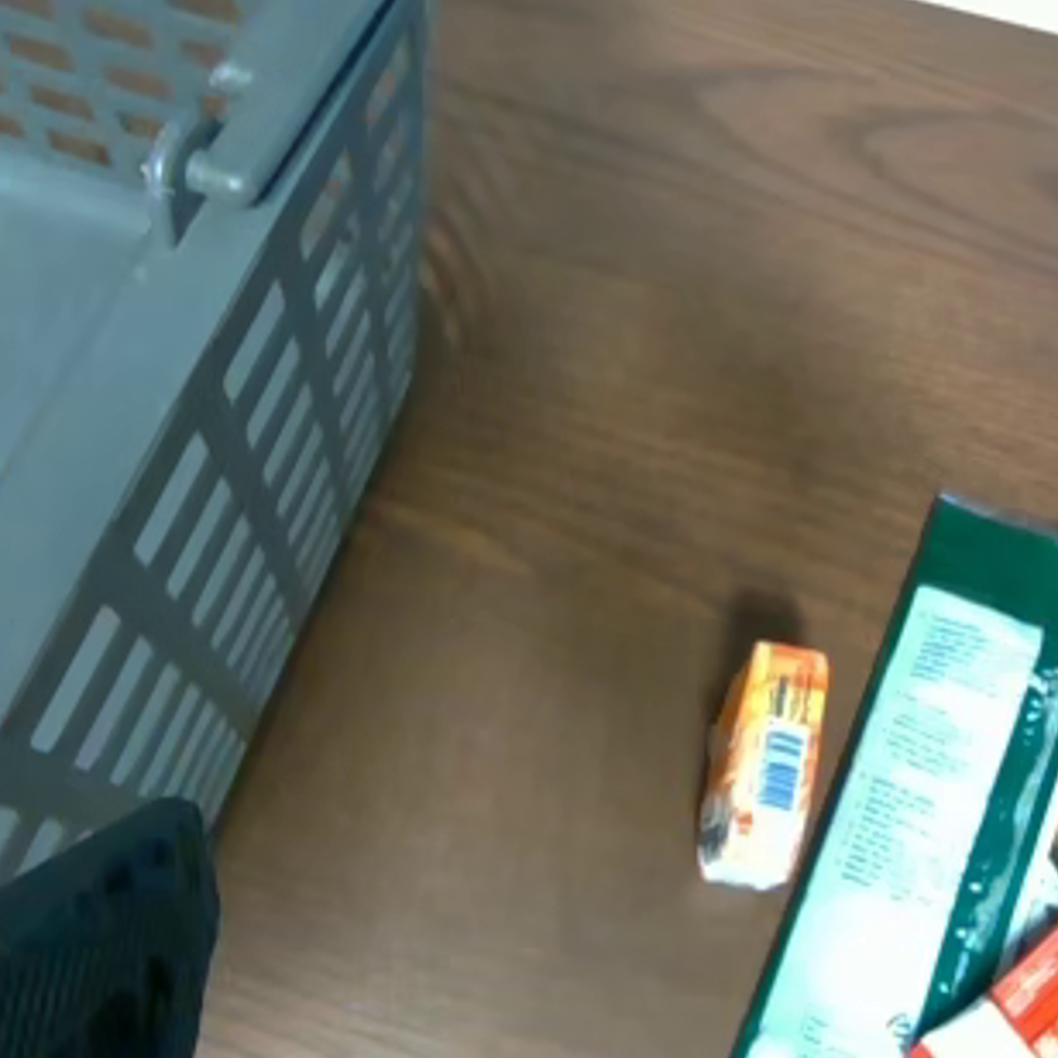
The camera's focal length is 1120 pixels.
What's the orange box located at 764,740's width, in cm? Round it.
roughly 4 cm
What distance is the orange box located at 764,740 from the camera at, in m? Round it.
roughly 0.36 m
